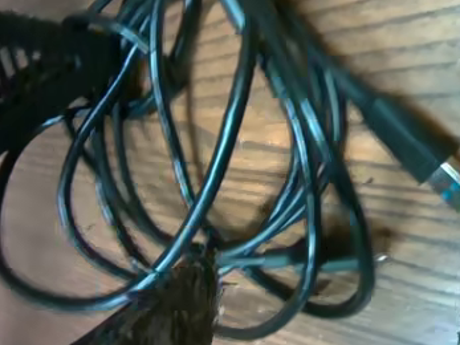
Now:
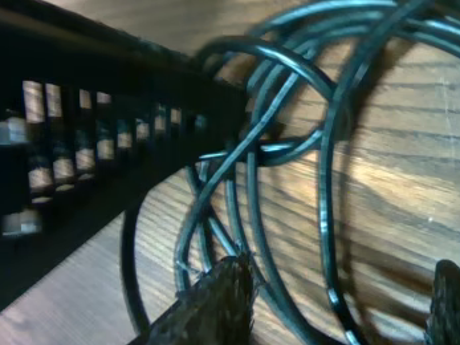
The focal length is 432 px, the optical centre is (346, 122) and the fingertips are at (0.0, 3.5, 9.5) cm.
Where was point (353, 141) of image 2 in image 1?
[187, 95]
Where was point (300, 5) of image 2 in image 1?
out of view
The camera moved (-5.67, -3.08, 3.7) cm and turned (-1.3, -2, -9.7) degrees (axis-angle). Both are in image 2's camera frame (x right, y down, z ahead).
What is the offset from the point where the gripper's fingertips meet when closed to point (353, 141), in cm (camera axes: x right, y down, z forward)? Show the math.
Same point in image 1: (187, 95)
Lens distortion: small
Corrected for the turn = (187, 95) rotated by (1.3, 2, 9.7) degrees = (211, 61)
Disparity in x = 211 − 353 = -142 px
Pixels from centre = 211 − 346 = -135 px
Depth = (focal length × move right − pixels from centre × move ahead) ÷ disparity = (432 × (-5.67) − (-135) × 3.7) ÷ (-142) = (-2449.44 − (-499.5)) ÷ (-142) = -1949.94 ÷ (-142) = 13.7 cm
Right of the camera = (x − centre x) × depth ÷ focal length = (353 − 346) × 13.7 ÷ 432 = 0.2 cm
Down from the camera = (y − centre y) × depth ÷ focal length = (141 − 122) × 13.7 ÷ 432 = 0.6 cm
From the fingertips = (right, down, depth) − fingertips = (0.2, 0.6, 13.7) − (0.0, 3.5, 9.5) = (0.2, -2.9, 4.2) cm
Between the fingers? no
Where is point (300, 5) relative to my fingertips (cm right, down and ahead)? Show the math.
Same point in image 1: out of view, so can't triangulate
Depth by eye ≈ 13.2 cm
Right of the camera = (x − centre x) × depth ÷ focal length = (300 − 346) × 13.2 ÷ 432 = -1.4 cm
Down from the camera = (y − centre y) × depth ÷ focal length = (5 − 122) × 13.2 ÷ 432 = -3.6 cm
From the fingertips = (right, down, depth) − fingertips = (-1.4, -3.6, 13.2) − (0.0, 3.5, 9.5) = (-1.4, -7.1, 3.7) cm
Between the fingers? no
